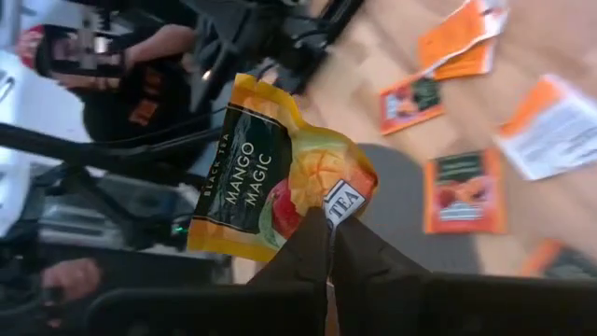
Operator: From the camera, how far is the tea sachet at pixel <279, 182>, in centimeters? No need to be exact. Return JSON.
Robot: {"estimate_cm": 11}
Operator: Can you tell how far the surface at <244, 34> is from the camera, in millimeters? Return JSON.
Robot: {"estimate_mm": 480}
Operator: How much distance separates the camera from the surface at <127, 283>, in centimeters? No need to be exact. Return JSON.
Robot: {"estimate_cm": 205}
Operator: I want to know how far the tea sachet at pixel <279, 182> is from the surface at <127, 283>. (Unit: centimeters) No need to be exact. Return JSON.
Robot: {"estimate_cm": 238}
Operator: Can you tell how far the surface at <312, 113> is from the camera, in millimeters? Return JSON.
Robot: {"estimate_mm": 519}
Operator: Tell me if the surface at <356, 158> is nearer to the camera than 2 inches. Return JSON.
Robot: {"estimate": false}
